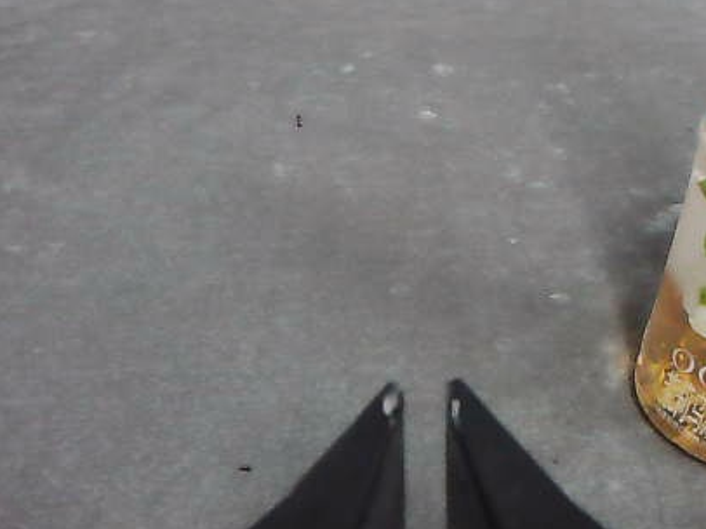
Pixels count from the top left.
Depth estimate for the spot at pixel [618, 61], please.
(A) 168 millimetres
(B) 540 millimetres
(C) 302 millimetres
B
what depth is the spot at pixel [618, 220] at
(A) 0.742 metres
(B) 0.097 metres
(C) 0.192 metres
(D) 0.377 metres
D
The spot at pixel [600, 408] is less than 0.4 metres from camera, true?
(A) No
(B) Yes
B
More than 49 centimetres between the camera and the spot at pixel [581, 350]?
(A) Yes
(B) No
B
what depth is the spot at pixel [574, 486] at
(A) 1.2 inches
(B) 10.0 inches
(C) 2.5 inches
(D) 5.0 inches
B
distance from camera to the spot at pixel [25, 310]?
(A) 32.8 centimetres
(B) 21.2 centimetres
A
